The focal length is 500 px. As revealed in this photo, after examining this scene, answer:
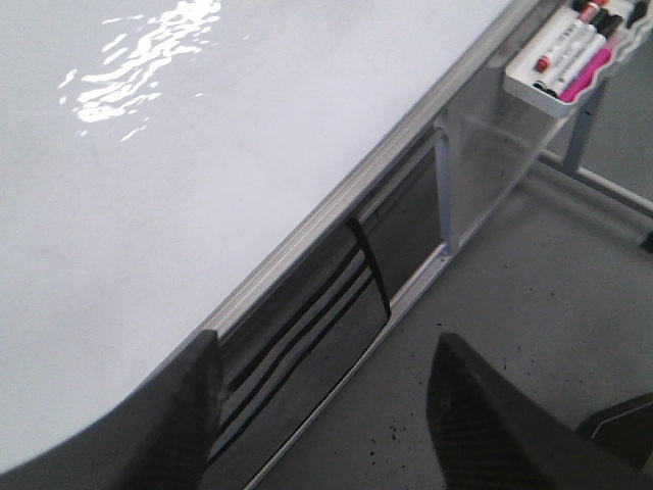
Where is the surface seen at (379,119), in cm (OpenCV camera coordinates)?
(3.9, -7.9, 38.0)

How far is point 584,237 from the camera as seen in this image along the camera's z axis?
119.2 cm

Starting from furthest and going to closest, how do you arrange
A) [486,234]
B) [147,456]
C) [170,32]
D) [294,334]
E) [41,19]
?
[486,234]
[294,334]
[170,32]
[41,19]
[147,456]

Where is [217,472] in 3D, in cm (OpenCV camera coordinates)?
(-11.9, 27.0, 55.4)

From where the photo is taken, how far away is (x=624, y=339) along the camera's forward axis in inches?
42.08

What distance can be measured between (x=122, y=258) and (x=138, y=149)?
6.7 cm

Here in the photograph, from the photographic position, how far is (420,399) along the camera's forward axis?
1082mm

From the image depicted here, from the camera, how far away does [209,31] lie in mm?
310

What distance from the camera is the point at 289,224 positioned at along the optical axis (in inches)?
14.13

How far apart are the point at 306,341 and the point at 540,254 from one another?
842 millimetres

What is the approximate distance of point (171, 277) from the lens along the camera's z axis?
324 mm

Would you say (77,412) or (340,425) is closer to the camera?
(77,412)

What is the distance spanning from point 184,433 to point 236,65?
0.902 feet

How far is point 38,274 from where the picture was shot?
285 mm

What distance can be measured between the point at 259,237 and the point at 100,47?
0.149 m

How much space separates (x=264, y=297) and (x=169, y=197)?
9.6cm

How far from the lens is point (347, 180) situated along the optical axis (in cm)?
37.5

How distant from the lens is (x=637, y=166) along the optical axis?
123.6cm

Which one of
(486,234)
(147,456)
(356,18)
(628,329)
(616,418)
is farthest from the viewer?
(486,234)

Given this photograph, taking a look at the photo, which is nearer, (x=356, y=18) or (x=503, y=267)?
(x=356, y=18)

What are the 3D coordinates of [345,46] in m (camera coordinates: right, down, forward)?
(0.013, -0.126, 0.356)

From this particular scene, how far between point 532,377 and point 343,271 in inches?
29.33

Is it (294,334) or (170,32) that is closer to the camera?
(170,32)
